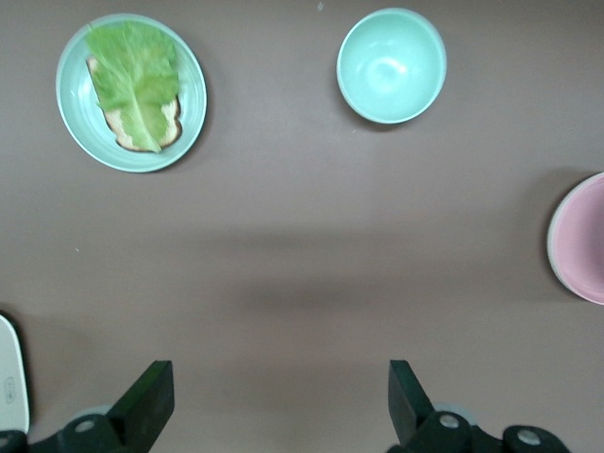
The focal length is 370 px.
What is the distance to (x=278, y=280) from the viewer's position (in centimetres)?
55.3

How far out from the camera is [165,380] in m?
0.144

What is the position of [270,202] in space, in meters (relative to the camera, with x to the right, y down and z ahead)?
(-0.050, -0.041, 0.534)

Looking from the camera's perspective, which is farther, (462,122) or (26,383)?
(26,383)

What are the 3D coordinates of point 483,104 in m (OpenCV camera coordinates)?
(0.252, -0.178, 0.512)

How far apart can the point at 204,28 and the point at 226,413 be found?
1.911 ft

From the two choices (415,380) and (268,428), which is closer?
(415,380)

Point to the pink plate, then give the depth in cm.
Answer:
(582, 240), 53.5 cm

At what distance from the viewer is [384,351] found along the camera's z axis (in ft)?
1.883

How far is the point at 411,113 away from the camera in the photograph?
0.477 m

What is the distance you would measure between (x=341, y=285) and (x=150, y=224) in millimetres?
299

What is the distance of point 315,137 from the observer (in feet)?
1.703

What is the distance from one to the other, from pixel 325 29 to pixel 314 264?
1.081 feet

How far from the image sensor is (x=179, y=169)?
52.7cm

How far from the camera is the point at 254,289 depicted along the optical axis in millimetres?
555

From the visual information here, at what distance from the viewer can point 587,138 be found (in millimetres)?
520

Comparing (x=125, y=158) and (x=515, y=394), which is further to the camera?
(x=515, y=394)

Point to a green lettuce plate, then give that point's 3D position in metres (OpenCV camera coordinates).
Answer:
[131,92], at (-0.228, -0.183, 0.478)

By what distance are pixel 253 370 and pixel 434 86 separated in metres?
0.490

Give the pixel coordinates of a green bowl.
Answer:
(391, 65)
